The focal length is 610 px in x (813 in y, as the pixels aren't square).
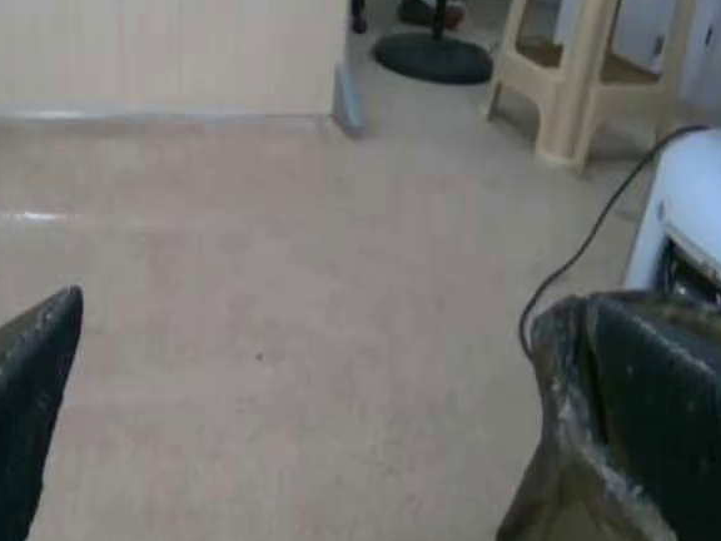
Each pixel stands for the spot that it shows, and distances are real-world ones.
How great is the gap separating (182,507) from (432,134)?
1.141 meters

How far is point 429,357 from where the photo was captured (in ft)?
2.912

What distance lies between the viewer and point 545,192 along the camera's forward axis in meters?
1.422

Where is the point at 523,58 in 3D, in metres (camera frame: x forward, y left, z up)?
(1.617, -0.397, 0.394)

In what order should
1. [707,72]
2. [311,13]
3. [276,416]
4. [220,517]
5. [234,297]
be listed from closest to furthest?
1. [220,517]
2. [276,416]
3. [234,297]
4. [311,13]
5. [707,72]

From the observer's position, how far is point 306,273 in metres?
1.000

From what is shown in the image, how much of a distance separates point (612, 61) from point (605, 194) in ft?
1.085

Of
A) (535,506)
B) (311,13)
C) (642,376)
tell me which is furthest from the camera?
(311,13)

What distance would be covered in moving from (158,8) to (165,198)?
425 millimetres

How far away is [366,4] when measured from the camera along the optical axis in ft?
8.670

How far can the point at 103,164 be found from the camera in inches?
46.74

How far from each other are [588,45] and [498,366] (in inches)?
31.24

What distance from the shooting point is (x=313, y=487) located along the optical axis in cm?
66.6

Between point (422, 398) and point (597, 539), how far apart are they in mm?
446

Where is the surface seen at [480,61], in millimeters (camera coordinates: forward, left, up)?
(2043, -369, 494)

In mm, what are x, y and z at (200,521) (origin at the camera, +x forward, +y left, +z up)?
(597, 162, -192)

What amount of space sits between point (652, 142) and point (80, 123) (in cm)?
149.3

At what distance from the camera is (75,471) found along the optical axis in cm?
60.5

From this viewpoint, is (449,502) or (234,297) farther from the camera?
(234,297)

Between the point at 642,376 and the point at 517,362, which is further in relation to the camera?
the point at 517,362

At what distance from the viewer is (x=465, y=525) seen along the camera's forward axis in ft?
2.209

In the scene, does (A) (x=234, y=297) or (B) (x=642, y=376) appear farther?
(A) (x=234, y=297)

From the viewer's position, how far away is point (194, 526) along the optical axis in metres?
0.590
